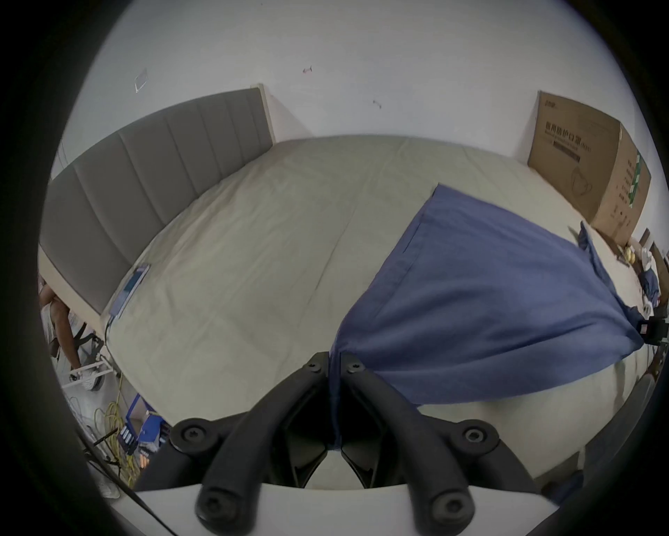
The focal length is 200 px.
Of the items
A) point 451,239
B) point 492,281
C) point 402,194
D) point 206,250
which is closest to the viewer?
point 492,281

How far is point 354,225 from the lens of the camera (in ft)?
1.055

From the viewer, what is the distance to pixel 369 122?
0.823m

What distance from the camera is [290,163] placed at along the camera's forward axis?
0.604 meters

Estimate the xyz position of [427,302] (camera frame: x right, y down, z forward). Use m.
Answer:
(0.100, 0.036, 0.199)

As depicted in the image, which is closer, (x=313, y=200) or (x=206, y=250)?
(x=206, y=250)

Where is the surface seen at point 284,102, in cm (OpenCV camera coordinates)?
(-27.0, -89.2, 79.4)

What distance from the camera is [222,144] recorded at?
0.591 m

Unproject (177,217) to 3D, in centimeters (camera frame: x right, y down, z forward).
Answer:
(-48.1, -15.5, 46.3)

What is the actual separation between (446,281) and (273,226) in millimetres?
297

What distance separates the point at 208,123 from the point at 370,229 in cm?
72.1

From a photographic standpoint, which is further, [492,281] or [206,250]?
[206,250]

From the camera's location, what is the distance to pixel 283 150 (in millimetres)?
771

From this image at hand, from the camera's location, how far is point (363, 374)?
3.12 inches

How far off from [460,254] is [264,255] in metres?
0.293

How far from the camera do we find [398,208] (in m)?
0.347

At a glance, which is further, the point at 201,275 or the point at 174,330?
the point at 201,275

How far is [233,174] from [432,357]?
82.2 cm

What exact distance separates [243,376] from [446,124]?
120.5 cm

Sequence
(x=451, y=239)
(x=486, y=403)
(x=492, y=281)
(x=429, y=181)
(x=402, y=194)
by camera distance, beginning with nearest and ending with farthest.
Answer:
(x=486, y=403) → (x=492, y=281) → (x=451, y=239) → (x=402, y=194) → (x=429, y=181)

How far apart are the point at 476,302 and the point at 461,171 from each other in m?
0.495

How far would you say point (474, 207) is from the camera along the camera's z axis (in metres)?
0.317

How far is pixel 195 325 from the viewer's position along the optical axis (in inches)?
8.67
